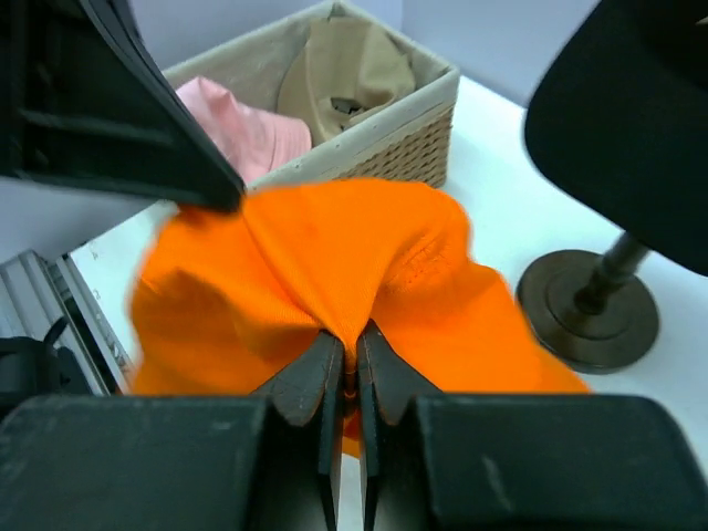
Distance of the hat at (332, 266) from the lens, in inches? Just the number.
5.5
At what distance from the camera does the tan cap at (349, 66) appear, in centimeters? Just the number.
57.0
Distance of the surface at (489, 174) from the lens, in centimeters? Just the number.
64.2
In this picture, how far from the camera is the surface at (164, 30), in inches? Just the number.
21.9
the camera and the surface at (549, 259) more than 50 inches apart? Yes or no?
no
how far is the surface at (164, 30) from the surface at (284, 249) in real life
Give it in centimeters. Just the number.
54.9
